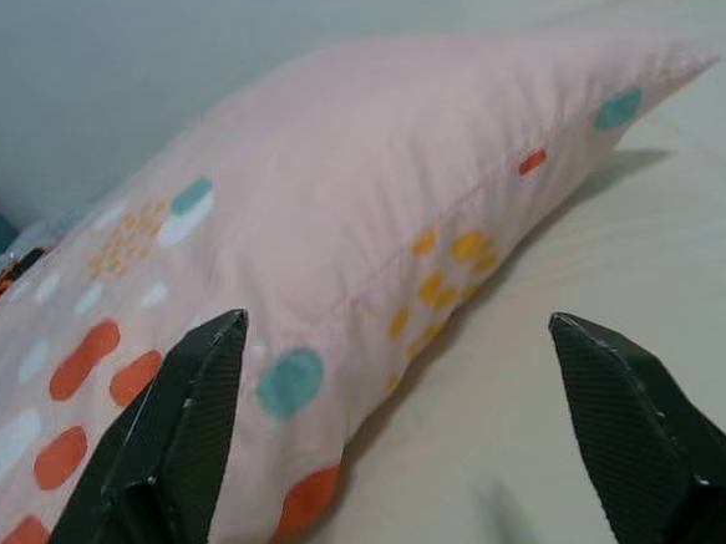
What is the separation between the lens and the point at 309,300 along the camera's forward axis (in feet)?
0.69

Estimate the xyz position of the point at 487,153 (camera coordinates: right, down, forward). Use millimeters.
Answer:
(62, -60, 255)

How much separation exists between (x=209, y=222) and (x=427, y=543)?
0.549ft

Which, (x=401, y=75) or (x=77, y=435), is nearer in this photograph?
(x=77, y=435)

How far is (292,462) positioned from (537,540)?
0.10 meters

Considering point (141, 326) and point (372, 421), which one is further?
point (372, 421)

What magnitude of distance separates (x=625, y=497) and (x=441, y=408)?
0.18 m

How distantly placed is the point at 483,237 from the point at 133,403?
22.2cm

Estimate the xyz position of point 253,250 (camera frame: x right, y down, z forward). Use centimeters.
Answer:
(-4.6, -0.9, 21.4)

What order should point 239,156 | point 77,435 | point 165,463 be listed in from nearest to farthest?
1. point 165,463
2. point 77,435
3. point 239,156

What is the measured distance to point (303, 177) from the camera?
0.23 meters

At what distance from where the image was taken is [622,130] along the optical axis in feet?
1.06

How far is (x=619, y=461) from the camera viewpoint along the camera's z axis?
0.279ft

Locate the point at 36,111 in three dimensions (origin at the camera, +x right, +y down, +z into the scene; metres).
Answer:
(-0.523, -0.258, 0.804)

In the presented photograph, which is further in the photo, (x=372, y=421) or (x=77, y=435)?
(x=372, y=421)

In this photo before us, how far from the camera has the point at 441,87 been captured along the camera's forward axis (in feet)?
0.84

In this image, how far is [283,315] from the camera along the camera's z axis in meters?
0.21

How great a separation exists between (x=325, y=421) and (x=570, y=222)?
21.1 centimetres

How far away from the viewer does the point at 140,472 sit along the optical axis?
0.221 ft

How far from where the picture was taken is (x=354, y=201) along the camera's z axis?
226 millimetres

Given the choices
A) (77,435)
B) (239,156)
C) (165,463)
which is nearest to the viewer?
(165,463)

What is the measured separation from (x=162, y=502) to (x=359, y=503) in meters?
0.19

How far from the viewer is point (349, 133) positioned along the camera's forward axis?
0.24 m
